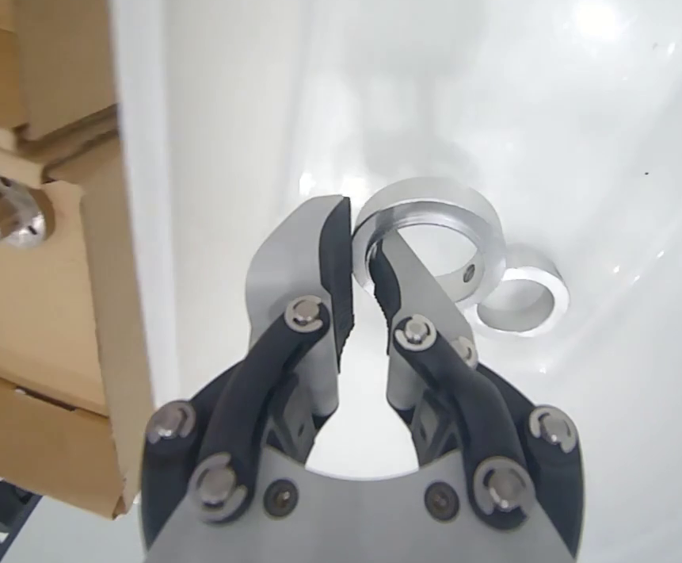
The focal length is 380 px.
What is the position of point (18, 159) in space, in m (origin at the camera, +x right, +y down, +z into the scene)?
(-0.097, -0.036, 0.110)

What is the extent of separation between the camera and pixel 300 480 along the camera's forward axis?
6.5 cm

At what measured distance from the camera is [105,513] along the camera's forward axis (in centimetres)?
31.3

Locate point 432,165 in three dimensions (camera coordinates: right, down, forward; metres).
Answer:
(0.039, -0.050, 0.157)

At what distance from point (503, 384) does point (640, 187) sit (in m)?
0.127

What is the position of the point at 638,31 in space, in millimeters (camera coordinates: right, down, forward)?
(104, -86, 112)

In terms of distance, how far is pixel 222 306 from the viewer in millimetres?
236

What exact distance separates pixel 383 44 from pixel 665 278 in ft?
0.569

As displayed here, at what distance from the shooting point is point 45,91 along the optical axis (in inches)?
4.08

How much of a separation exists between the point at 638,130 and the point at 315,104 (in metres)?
0.129

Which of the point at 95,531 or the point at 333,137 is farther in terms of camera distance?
the point at 95,531

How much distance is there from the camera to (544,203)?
0.159 meters

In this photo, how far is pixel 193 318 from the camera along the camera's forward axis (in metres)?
0.248

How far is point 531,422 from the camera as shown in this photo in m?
0.075

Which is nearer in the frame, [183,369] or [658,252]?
[658,252]

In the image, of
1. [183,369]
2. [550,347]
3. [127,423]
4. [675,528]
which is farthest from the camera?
[675,528]

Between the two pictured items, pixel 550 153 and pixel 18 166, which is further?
pixel 550 153

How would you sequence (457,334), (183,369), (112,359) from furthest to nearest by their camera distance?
(183,369) > (112,359) > (457,334)

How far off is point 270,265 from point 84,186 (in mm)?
78

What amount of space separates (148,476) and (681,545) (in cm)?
61.6

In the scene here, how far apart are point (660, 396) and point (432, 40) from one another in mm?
254

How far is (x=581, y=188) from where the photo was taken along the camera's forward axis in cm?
15.2

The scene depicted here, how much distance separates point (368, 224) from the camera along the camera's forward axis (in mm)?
122
